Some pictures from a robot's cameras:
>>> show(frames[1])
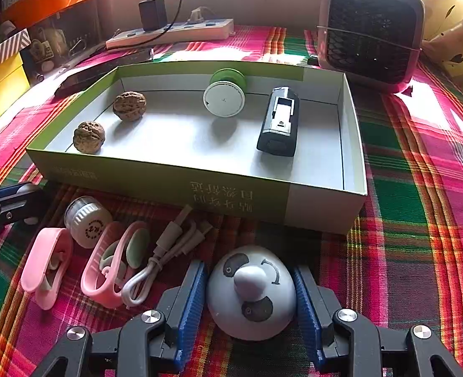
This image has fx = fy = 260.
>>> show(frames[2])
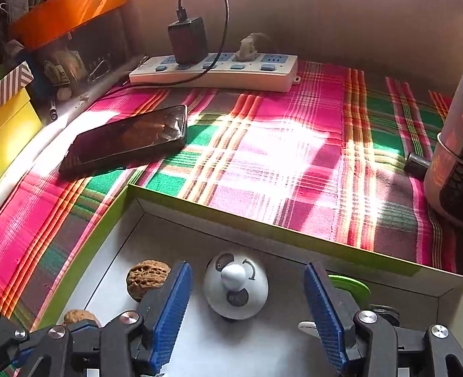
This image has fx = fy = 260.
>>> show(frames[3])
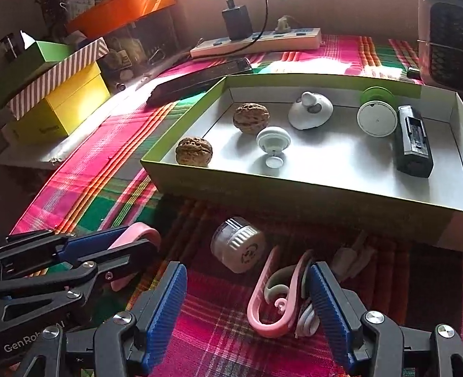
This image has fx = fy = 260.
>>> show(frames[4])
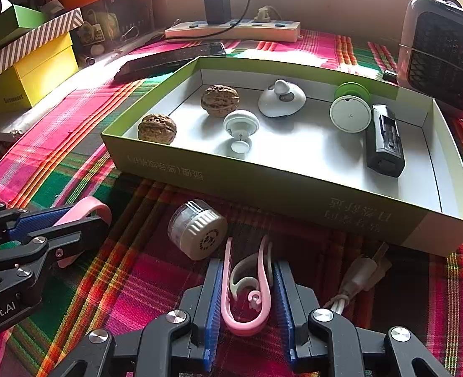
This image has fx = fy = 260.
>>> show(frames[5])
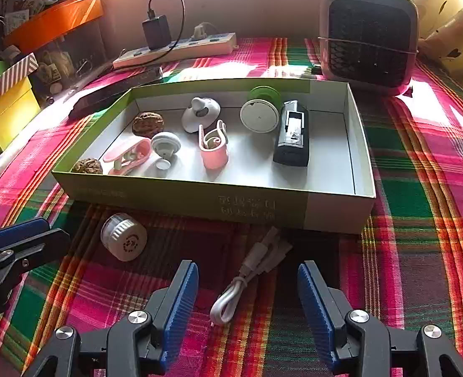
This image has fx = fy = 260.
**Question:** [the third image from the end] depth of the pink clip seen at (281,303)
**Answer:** roughly 10.7cm

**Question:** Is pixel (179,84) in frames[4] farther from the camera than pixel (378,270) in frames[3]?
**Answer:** yes

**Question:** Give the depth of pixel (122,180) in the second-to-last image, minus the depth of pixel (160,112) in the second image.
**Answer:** -10.8cm

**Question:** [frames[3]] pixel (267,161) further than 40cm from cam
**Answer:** no

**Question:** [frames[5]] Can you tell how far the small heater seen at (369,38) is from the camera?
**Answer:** roughly 21.7cm

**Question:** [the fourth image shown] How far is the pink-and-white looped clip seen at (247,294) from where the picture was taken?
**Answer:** roughly 10.8cm

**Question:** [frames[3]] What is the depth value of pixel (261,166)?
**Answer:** roughly 19.7cm

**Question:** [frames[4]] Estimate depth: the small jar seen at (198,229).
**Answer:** roughly 11.6cm

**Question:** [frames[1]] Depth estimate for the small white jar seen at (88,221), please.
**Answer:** roughly 12.6cm

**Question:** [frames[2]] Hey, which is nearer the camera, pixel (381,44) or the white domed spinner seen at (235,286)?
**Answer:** the white domed spinner seen at (235,286)

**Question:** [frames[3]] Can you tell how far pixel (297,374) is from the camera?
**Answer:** roughly 9.5cm

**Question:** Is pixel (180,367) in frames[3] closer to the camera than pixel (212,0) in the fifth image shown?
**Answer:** yes

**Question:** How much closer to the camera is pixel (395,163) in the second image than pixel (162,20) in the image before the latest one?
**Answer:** 37.1cm

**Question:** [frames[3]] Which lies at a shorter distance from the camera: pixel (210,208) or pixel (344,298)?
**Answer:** pixel (344,298)

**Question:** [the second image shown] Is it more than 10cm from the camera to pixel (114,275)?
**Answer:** yes

